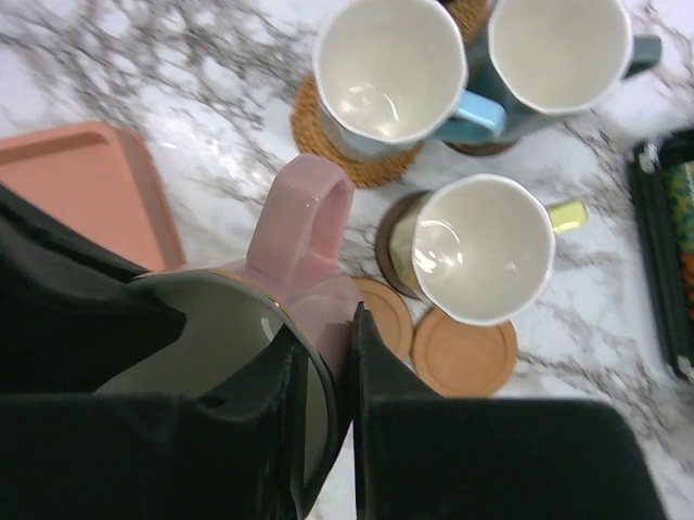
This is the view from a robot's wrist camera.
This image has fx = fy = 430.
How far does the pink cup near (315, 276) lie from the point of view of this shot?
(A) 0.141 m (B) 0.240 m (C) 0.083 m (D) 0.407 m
A
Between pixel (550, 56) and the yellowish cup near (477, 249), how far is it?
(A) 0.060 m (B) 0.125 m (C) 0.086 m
B
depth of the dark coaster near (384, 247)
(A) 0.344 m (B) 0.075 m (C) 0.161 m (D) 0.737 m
A
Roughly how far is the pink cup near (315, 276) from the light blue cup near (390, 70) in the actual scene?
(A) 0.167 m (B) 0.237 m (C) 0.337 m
A
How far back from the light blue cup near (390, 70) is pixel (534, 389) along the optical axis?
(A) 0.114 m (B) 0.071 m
A
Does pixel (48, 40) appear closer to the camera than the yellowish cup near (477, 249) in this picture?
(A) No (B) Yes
A
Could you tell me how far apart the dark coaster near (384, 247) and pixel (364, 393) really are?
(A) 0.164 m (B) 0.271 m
B
